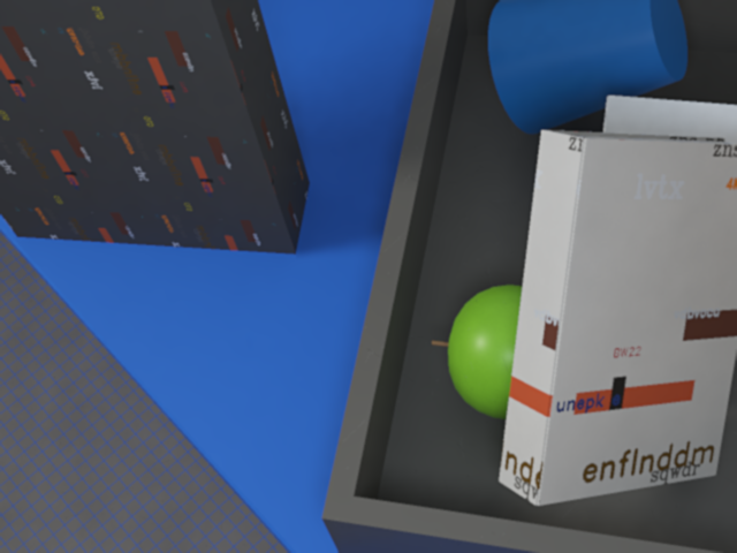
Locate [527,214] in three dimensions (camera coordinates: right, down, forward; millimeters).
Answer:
(103, -40, 717)

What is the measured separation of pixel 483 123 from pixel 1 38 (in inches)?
12.86

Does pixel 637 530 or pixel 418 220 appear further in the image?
pixel 418 220

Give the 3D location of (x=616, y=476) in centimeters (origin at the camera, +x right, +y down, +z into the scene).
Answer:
(12.6, 10.1, 56.3)

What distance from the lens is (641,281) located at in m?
0.540

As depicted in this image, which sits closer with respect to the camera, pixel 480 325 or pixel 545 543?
pixel 545 543

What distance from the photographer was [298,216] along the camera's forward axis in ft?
2.383

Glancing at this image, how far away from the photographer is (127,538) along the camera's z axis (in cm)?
129.1

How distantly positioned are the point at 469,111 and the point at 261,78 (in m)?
0.194

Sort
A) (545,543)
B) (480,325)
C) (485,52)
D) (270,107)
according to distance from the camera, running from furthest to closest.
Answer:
1. (485,52)
2. (270,107)
3. (480,325)
4. (545,543)

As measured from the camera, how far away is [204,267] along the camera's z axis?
28.69 inches

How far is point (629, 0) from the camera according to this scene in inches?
25.49

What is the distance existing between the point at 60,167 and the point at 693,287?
375 millimetres

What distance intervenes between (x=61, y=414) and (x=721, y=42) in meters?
0.943

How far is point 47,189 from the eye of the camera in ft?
2.284

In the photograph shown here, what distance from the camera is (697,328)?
567mm

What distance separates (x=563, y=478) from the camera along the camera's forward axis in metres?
0.544

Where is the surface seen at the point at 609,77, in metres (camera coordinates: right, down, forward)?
(0.144, -0.118, 0.660)

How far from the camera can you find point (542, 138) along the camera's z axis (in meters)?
0.526

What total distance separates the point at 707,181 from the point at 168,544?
0.910 metres

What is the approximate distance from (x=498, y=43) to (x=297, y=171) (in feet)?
0.493

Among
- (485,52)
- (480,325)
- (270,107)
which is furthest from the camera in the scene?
(485,52)
